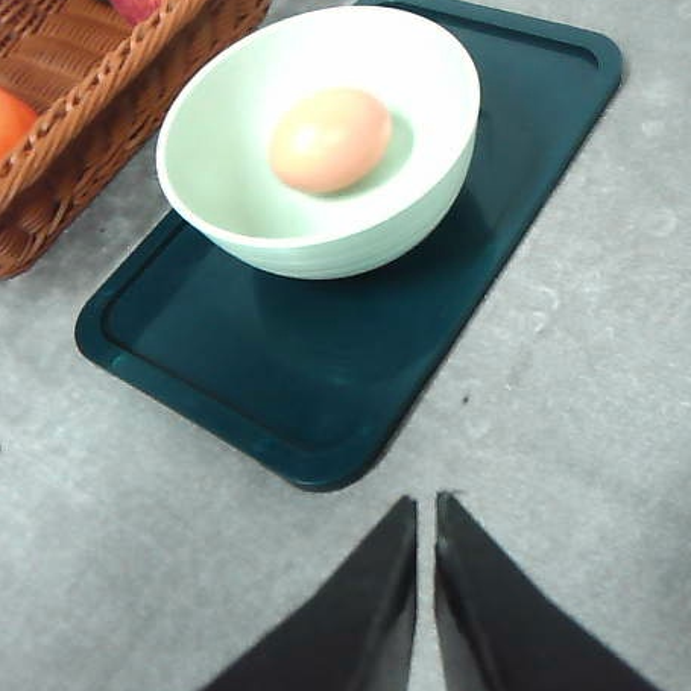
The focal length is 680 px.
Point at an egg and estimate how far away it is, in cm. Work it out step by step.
Position in the image: (328, 141)
Edge pixels: (287, 183), (373, 97)
Span in pixels = sqrt((373 - 287)^2 + (183 - 97)^2) = 122 px
Real span ≈ 5.4 cm
Depth = focal length * real span / span in pixels = 680 * 5.4 / 122 = 30.1 cm
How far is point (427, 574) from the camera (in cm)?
24.5
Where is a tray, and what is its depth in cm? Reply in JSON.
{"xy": [306, 372], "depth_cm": 28.8}
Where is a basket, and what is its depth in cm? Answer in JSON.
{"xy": [99, 76], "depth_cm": 31.3}
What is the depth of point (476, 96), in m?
0.266
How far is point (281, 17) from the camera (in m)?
0.414
